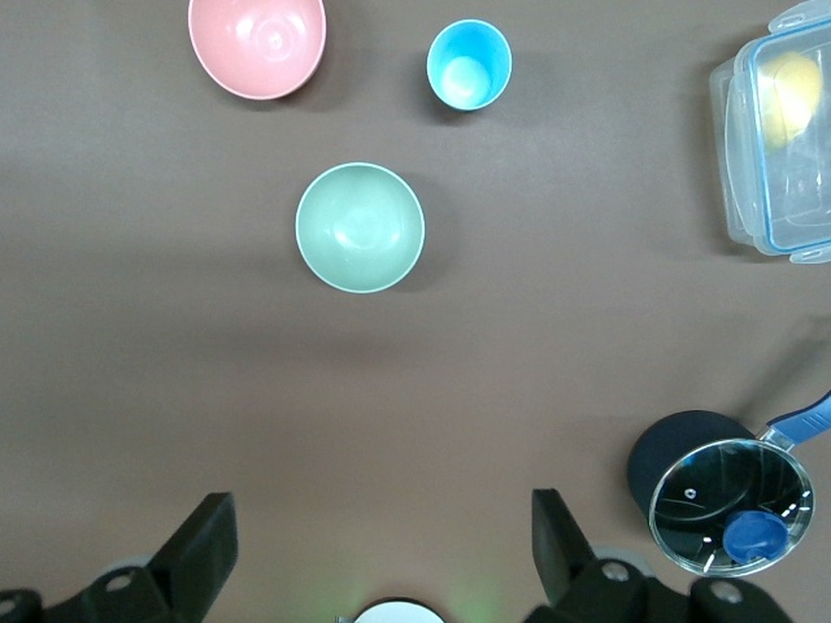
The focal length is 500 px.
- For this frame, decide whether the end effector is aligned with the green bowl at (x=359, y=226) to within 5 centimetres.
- No
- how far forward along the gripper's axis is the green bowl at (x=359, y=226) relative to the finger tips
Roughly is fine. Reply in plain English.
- The green bowl at (x=359, y=226) lies ahead of the gripper tips, along the gripper axis, by 17 inches.
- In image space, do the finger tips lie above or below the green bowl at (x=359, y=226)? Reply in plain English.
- In the photo, the finger tips are below the green bowl at (x=359, y=226).
